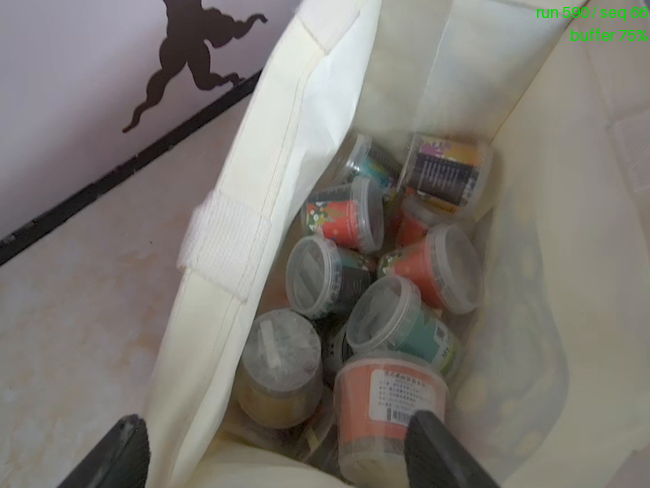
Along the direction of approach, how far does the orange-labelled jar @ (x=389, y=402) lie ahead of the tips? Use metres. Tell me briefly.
0.114 meters more.
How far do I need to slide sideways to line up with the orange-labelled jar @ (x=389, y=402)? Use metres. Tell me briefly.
That's 0.079 meters to the right.
